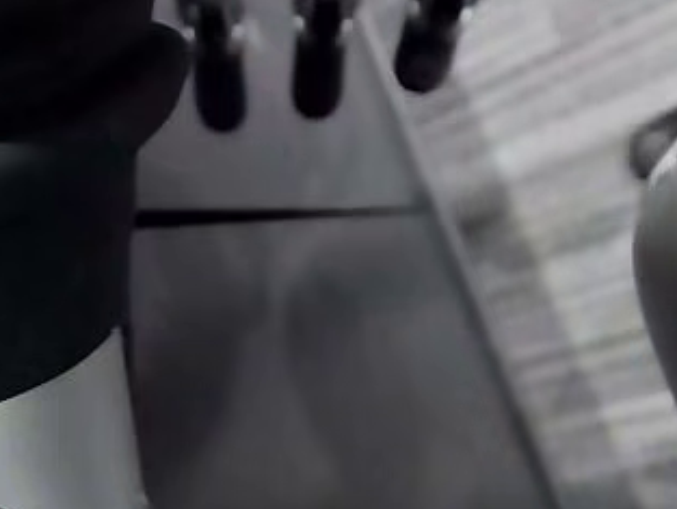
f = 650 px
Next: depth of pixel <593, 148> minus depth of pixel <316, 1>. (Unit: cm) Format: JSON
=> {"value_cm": 43.3}
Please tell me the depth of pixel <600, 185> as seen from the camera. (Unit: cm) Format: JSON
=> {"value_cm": 57.4}
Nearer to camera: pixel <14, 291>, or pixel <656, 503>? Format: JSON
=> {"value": "pixel <14, 291>"}
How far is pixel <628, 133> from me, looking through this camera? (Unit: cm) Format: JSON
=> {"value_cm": 56.0}
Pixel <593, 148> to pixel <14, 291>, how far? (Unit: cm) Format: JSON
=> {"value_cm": 57.9}
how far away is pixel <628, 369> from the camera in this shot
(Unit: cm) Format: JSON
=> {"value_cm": 58.9}
